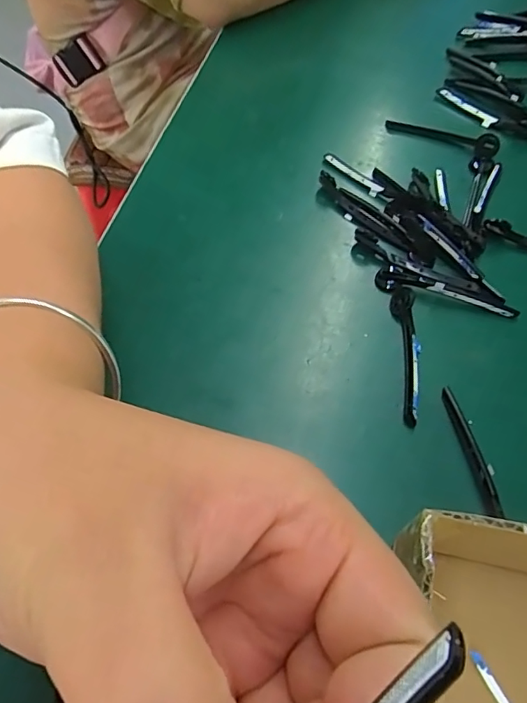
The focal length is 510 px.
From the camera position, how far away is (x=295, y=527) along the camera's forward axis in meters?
0.102

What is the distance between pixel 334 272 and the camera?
28.5 cm

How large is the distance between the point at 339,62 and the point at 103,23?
1.184ft

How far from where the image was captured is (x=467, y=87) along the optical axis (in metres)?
0.359

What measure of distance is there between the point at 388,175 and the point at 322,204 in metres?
0.046

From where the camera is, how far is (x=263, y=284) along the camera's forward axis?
284 mm

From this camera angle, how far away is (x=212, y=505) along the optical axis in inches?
4.00

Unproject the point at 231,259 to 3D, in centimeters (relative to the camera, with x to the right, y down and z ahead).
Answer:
(-1.9, -5.3, 29.3)

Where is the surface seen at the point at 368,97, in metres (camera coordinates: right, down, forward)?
(0.076, -0.183, 0.368)

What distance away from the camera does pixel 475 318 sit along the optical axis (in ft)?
0.882

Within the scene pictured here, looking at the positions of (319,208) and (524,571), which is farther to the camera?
(319,208)

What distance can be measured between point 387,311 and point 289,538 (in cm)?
18.7

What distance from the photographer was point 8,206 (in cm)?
22.2

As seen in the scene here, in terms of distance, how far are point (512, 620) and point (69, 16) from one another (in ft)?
2.314

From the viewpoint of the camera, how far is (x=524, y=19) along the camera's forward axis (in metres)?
0.389

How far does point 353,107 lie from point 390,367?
0.703ft

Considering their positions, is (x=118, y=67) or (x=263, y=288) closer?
(x=263, y=288)

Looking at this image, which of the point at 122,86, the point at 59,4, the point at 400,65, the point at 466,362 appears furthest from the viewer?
the point at 122,86

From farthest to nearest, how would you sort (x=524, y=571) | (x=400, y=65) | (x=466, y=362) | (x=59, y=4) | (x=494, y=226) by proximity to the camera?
(x=59, y=4), (x=400, y=65), (x=494, y=226), (x=466, y=362), (x=524, y=571)

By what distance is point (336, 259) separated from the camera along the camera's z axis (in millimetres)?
288

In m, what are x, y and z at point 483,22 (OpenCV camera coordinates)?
(0.169, -0.253, 0.391)

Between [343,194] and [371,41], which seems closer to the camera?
[343,194]

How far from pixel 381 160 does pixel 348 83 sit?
0.311 ft
